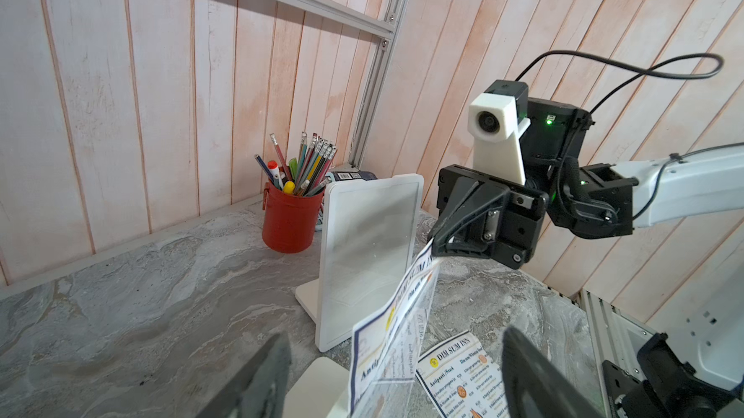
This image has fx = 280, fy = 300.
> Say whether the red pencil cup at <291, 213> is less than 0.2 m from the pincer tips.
No
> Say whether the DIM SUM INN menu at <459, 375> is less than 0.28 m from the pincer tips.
No
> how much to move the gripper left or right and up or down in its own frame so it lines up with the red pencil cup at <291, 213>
0.169 m left, 0.163 m down
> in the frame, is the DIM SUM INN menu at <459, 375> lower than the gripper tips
Yes
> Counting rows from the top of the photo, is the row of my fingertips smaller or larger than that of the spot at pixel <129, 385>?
Smaller
